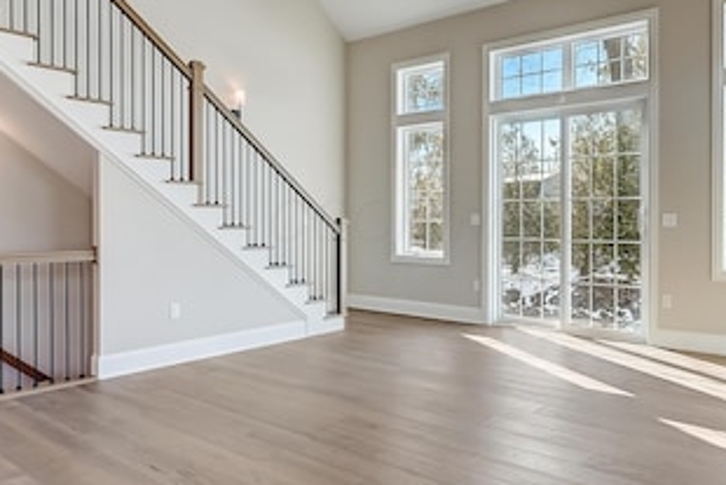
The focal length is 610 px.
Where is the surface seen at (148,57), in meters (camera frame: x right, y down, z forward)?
(-1.96, -1.74, 5.88)

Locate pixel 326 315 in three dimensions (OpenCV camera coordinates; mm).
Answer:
(-318, 690, 6052)

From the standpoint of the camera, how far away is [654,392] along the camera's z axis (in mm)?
3806

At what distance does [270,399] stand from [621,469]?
2117 millimetres

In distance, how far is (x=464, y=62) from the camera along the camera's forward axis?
6511 millimetres

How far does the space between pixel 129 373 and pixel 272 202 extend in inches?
93.4

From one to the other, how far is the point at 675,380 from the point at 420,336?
239 cm

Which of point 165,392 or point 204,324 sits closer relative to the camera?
point 165,392

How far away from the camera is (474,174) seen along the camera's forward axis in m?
6.49

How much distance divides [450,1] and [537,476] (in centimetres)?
523

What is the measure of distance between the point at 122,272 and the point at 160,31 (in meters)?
2.75

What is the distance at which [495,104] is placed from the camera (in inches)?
248

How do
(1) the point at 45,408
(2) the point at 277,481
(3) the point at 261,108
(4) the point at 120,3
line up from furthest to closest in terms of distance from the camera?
(3) the point at 261,108 → (4) the point at 120,3 → (1) the point at 45,408 → (2) the point at 277,481

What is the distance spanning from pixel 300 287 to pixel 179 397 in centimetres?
194

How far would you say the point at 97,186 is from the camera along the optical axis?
4498 mm

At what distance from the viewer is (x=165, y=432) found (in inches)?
134

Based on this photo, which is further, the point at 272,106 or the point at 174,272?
the point at 272,106

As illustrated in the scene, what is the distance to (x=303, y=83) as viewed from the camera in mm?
7297

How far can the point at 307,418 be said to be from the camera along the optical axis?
11.7 ft

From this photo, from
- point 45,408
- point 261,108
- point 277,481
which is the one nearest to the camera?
point 277,481

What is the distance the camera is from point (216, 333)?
16.8 ft

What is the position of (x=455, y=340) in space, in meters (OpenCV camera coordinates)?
(0.87, 0.89, 5.61)

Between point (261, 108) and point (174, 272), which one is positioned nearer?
point (174, 272)
